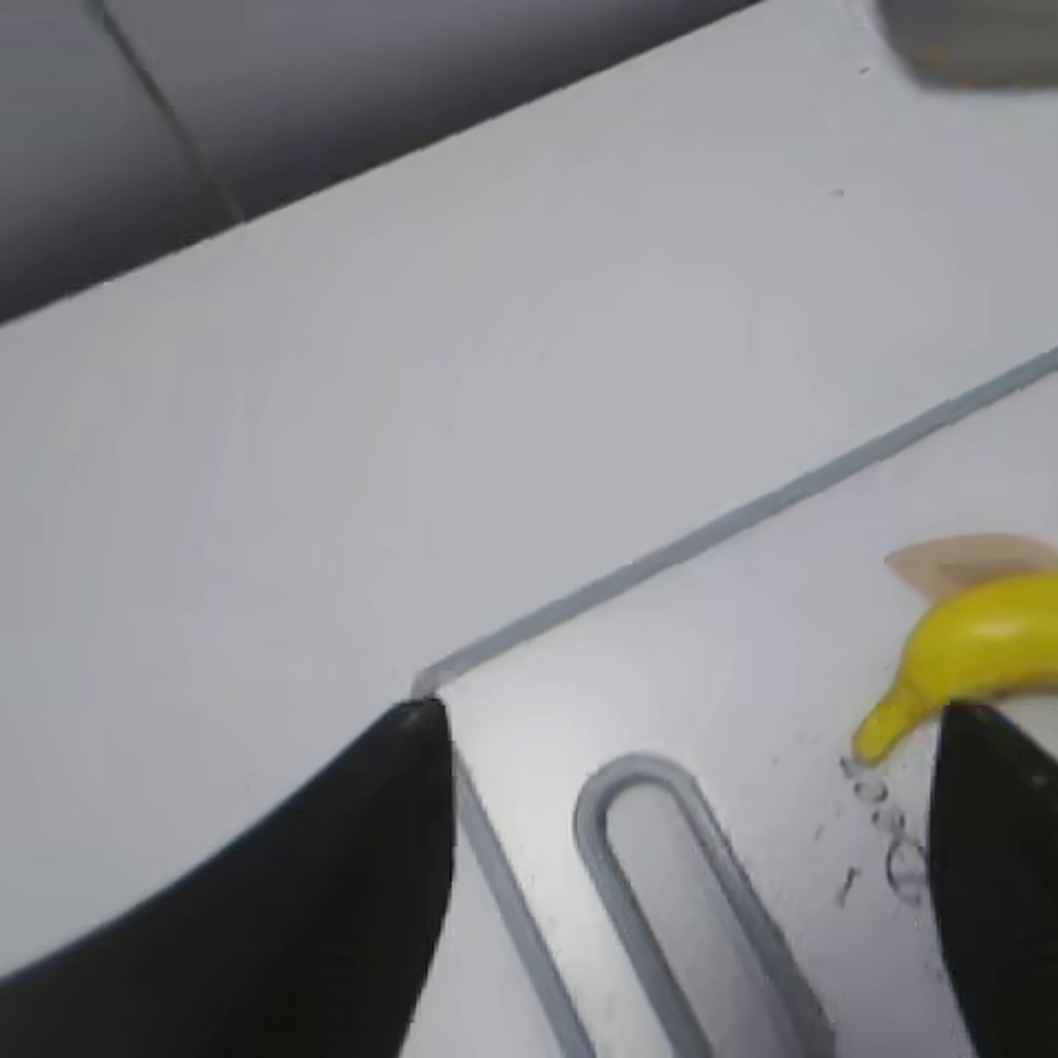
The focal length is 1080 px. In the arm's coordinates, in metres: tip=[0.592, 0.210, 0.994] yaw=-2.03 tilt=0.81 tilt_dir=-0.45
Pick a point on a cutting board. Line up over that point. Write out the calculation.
Cutting board: pixel (719, 882)
Going straight down, the gripper lands at: (687, 932)
Gap right in the image: about 0.009 m
Gap up in the image: about 0.013 m
Image right, in the arm's axes = (cos(yaw), sin(yaw)) = (cos(-2.03), sin(-2.03)) = (-0.443, -0.896)
Image up, in the arm's axes = (-sin(yaw), cos(yaw)) = (0.896, -0.443)
Move = gap right * image right + gap up * image up = 0.009 * (-0.443, -0.896) + 0.013 * (0.896, -0.443) = (0.008, -0.014) m
New position = tip + move = (0.592, 0.210) + (0.008, -0.014) = (0.600, 0.196) m
Length of the move = sqrt(0.008^2 + (-0.014)^2) = 0.016 m
Lined up already (within 0.02 m)? 0.016 < 0.02, so yes
